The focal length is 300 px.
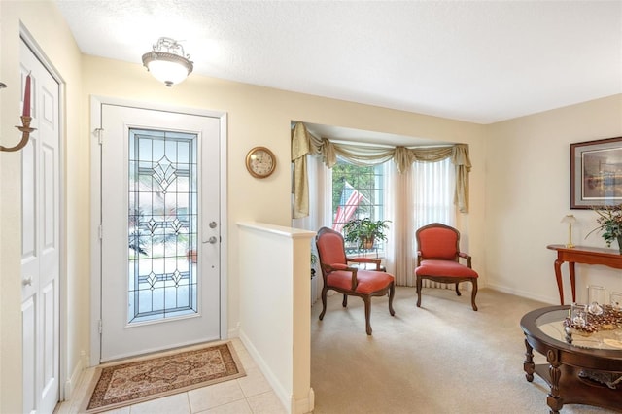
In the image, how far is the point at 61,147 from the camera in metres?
1.93

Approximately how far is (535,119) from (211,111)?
13.2 feet

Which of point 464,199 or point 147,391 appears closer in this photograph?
point 147,391

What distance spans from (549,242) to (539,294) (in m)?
0.70

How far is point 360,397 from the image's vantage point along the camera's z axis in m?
1.98

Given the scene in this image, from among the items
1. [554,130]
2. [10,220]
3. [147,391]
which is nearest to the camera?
[10,220]

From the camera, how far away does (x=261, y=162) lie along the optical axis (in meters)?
2.97

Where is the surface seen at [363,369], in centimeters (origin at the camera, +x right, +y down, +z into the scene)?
(41, 125, 231)

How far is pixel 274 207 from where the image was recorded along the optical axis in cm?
305

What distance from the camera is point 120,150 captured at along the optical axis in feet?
8.02

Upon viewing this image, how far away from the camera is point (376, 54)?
2379 millimetres

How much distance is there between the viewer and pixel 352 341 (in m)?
2.79

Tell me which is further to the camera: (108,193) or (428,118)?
(428,118)

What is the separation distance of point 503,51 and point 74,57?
3.18 m

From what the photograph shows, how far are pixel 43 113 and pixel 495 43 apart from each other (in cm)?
297

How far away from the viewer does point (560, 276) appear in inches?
134

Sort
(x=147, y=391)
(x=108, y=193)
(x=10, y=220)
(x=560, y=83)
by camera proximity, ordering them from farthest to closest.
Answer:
1. (x=560, y=83)
2. (x=108, y=193)
3. (x=147, y=391)
4. (x=10, y=220)

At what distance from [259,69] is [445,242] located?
10.5 ft

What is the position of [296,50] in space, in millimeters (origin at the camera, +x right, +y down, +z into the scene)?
(-109, -1210, 2318)

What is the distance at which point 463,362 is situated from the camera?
241cm

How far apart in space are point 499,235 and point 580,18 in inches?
122

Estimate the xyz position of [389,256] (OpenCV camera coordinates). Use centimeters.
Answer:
(121, 76, 466)

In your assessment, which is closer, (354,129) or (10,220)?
(10,220)
